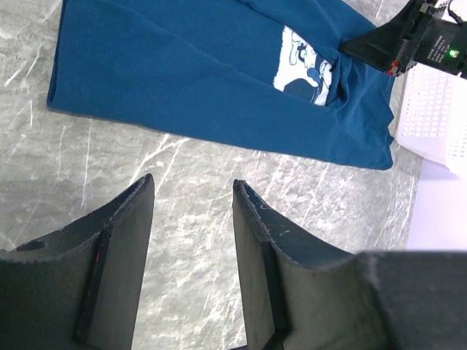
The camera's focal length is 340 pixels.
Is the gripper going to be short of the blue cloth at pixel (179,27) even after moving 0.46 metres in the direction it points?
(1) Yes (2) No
2

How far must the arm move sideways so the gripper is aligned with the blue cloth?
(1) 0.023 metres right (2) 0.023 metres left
2

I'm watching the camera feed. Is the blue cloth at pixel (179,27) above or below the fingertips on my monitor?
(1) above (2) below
1

